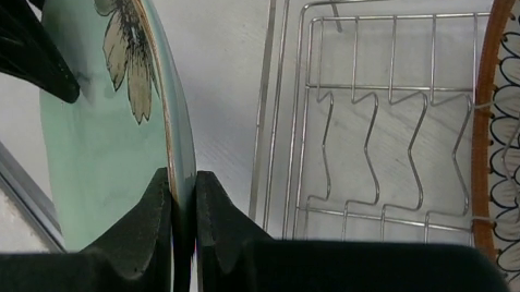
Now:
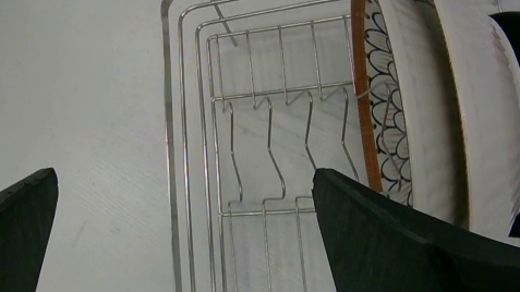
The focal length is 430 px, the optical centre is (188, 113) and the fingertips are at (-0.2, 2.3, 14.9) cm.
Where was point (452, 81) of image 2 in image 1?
out of view
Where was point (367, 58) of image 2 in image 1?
[499, 65]
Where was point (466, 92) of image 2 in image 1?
out of view
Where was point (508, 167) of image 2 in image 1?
out of view
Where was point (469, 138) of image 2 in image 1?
out of view
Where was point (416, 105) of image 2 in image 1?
out of view
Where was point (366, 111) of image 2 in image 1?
[484, 125]
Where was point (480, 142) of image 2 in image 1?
out of view
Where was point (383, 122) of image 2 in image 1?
[507, 141]
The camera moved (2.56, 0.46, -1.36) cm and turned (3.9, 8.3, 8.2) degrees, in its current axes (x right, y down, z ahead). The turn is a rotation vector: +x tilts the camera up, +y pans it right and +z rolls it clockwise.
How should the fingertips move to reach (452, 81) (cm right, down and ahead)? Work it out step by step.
Same point in image 1: out of view, so can't triangulate
Depth by eye ≈ 19.6 cm
Right of the camera ≈ 12.2 cm
Down from the camera ≈ -1.5 cm
From the fingertips = (right, down, depth) − fingertips = (12.2, -1.5, 19.6) − (-0.2, 2.3, 14.9) = (12.4, -3.8, 4.7) cm
Would the fingertips close on that exact spot? no
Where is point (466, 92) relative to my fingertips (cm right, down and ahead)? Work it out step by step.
Same point in image 1: out of view, so can't triangulate
Depth by eye ≈ 18.0 cm
Right of the camera ≈ 11.8 cm
Down from the camera ≈ -0.9 cm
From the fingertips = (right, down, depth) − fingertips = (11.8, -0.9, 18.0) − (-0.2, 2.3, 14.9) = (12.0, -3.2, 3.1) cm
Would the fingertips close on that exact spot? no
